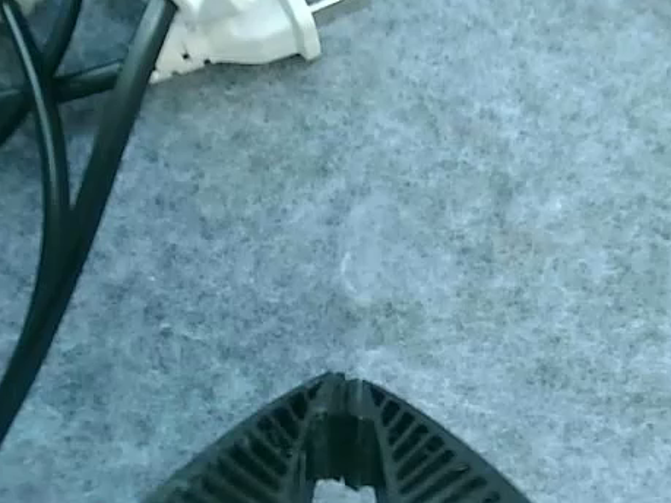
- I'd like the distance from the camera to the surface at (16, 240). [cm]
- 14.3 cm
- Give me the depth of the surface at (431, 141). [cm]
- 14.7 cm
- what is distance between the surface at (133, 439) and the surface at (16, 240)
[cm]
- 4.8 cm
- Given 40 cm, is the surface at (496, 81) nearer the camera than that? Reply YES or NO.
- YES
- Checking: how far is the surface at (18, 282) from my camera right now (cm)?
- 14.2 cm
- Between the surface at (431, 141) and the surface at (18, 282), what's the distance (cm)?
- 9.2 cm
